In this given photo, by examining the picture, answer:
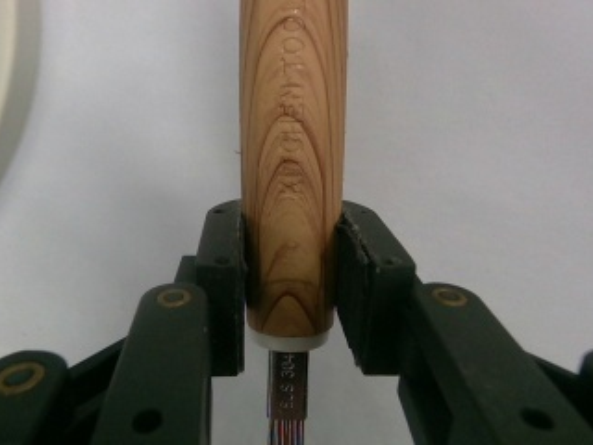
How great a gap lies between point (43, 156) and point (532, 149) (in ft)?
0.542

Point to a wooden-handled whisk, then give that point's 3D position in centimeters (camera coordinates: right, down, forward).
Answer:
(293, 167), at (-0.1, -1.1, 8.5)

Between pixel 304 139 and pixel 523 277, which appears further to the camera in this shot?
pixel 523 277

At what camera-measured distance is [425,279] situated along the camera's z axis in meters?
0.140

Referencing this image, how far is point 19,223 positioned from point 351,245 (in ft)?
0.382

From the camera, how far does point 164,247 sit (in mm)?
134

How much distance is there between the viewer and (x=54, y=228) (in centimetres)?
13.2

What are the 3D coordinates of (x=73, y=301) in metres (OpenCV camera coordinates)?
(-0.077, 0.027, 0.133)

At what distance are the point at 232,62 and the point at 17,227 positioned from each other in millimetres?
93

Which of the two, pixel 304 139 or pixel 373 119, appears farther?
pixel 373 119

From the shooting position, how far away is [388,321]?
0.256 feet

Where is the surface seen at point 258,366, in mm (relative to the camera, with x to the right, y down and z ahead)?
(-13, 49, 138)

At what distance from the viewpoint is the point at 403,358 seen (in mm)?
78

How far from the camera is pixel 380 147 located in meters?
0.137

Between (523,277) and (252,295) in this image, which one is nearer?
(252,295)

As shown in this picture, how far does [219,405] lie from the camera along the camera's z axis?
5.42 inches

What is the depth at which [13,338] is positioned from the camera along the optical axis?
133mm

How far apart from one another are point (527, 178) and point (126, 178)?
13.5 centimetres
